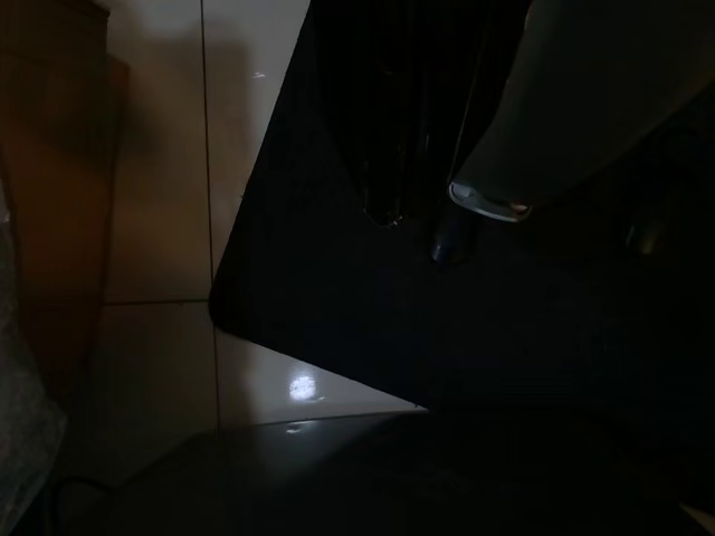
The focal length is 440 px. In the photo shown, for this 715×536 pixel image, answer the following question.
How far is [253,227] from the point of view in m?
0.668

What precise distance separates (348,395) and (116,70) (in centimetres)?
59.8

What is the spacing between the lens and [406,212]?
0.102 m

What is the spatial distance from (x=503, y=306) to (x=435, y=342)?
10.6 centimetres

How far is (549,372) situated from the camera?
2.007 ft

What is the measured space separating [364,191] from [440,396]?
58.3 cm

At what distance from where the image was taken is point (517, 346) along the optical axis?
0.617 metres

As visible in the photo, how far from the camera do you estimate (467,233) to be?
61.6 centimetres

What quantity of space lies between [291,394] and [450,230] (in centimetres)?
32.5

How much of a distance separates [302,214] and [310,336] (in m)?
0.179

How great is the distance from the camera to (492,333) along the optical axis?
2.037 feet

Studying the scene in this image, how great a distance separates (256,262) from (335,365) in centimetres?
19.2

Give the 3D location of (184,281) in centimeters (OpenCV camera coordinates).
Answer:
(-25.8, 1.0, 65.6)

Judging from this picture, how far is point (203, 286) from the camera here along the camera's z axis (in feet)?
2.144

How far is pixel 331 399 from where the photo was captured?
637 mm

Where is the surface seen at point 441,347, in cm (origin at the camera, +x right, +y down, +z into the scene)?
(11.5, 10.2, 63.0)

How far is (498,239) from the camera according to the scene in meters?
0.622

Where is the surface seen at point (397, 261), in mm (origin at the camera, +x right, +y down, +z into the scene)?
(53, -19, 638)
